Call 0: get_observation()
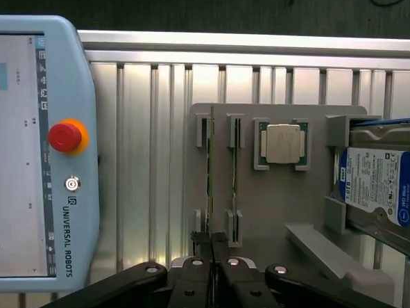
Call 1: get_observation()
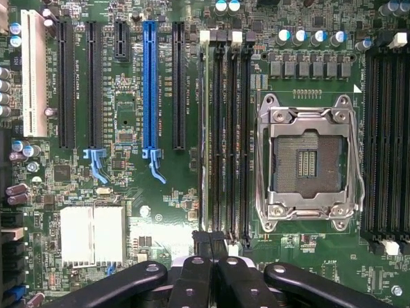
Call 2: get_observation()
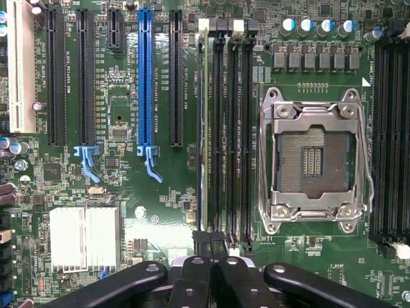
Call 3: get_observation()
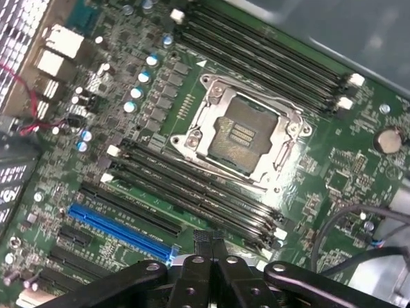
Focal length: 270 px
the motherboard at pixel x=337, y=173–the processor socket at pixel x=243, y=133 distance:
8.8 centimeters
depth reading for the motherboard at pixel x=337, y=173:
23.4 centimeters
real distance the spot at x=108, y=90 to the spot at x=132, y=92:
2.4 centimeters
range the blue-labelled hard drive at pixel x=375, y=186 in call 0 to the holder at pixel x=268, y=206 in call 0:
11.5 centimeters
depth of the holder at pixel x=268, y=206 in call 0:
32.3 centimeters
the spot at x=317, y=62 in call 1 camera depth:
19.8 centimeters
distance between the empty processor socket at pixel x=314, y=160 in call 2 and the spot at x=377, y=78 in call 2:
7.2 centimeters
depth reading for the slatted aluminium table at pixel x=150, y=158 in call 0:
32.5 centimeters
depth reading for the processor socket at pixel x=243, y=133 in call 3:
22.7 centimeters
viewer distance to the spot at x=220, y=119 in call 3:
22.4 centimeters
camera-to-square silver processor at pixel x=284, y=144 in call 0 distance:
30.6 centimeters
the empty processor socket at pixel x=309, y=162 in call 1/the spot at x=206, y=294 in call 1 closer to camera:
the spot at x=206, y=294 in call 1
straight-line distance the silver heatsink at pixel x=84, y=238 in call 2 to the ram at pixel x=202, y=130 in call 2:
10.8 centimeters
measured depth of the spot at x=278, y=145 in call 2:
19.0 centimeters
